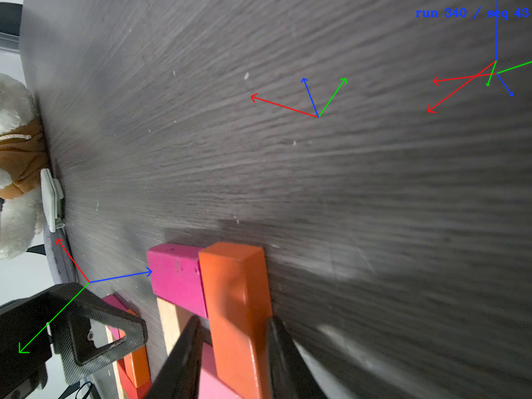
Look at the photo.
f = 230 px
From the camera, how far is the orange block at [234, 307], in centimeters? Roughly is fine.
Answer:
9cm.
